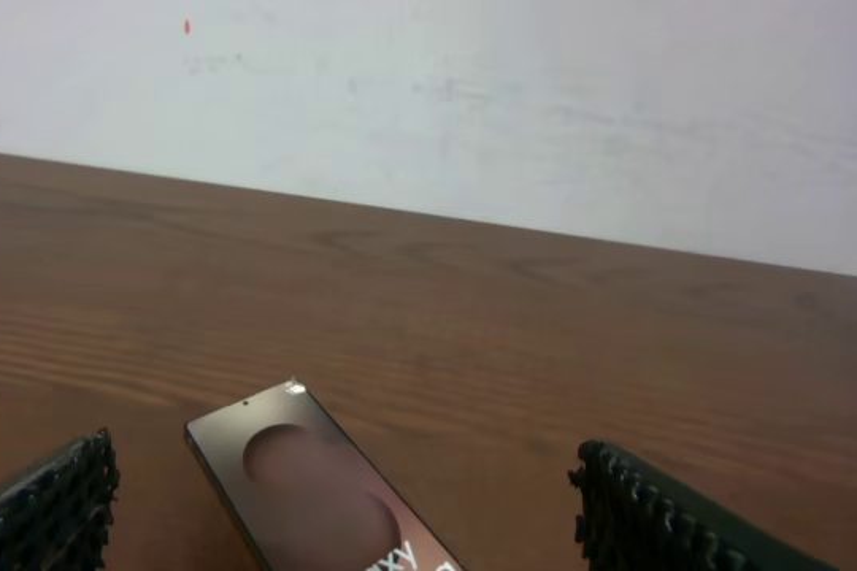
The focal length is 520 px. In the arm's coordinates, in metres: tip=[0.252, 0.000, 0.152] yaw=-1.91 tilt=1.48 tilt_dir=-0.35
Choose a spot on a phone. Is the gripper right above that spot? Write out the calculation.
Phone: at (322, 517)
Where the gripper would land: below the picture
Offset right in the picture: about 0.003 m
Offset up in the picture: about 0.096 m
Picture right, in the arm's axes = (cos(yaw), sin(yaw)) = (cos(-1.91), sin(-1.91)) = (-0.333, -0.943)
Picture up, in the arm's axes = (-sin(yaw), cos(yaw)) = (0.943, -0.333)
Move = offset right * picture right + offset up * picture up = 0.003 * (-0.333, -0.943) + 0.096 * (0.943, -0.333) = (0.090, -0.035) m
Target = tip + move = (0.252, 0.000) + (0.090, -0.035) = (0.342, -0.035) m
Distance to move = sqrt(0.090^2 + (-0.035)^2) = 0.097 m
Lined up (within 0.02 m)? 0.097 >= 0.02, so no
